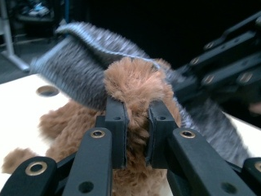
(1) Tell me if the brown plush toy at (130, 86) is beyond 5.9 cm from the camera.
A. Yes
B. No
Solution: A
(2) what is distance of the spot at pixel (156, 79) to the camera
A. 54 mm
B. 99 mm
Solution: B
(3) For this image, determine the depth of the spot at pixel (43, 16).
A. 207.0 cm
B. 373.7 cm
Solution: A
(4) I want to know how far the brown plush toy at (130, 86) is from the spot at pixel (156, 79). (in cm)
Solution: 1.5 cm
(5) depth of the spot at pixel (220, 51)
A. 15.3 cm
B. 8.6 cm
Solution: A
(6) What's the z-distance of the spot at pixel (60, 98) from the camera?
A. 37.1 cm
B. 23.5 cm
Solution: A
